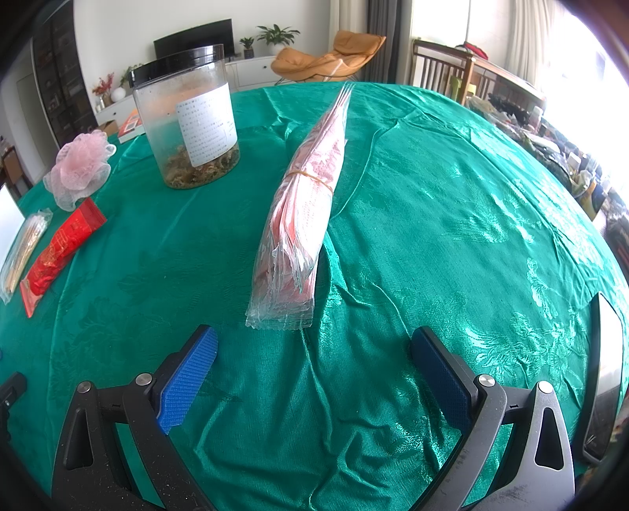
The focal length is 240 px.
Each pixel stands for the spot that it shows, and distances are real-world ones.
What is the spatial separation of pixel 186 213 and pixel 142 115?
9.7 centimetres

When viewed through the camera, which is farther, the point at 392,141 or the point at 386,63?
the point at 386,63

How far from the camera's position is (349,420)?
0.087 metres

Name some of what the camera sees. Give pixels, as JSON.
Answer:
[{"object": "black lid", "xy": [178, 63]}, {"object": "pink mesh bath pouf", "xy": [78, 171]}, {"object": "red snack packet", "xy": [58, 251]}]

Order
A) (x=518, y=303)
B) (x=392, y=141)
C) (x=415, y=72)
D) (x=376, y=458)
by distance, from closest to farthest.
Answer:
(x=376, y=458) → (x=518, y=303) → (x=392, y=141) → (x=415, y=72)

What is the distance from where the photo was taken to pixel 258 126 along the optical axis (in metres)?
0.260

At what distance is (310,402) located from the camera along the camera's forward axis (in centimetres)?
9.3

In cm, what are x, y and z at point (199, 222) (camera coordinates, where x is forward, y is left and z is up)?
(16.1, 8.1, 2.7)

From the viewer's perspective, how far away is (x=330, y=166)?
0.463 ft

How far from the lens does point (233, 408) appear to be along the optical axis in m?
0.090

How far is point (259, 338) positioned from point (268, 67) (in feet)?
9.061

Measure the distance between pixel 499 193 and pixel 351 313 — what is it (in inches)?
8.10

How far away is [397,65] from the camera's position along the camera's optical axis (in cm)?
165.9

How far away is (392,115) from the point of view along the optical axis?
0.956ft

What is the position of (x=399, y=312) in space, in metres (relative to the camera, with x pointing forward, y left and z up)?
(0.118, -0.046, -0.027)

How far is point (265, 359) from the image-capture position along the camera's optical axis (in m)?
0.105

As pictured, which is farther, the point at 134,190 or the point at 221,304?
the point at 134,190

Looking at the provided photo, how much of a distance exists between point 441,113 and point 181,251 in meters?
0.447
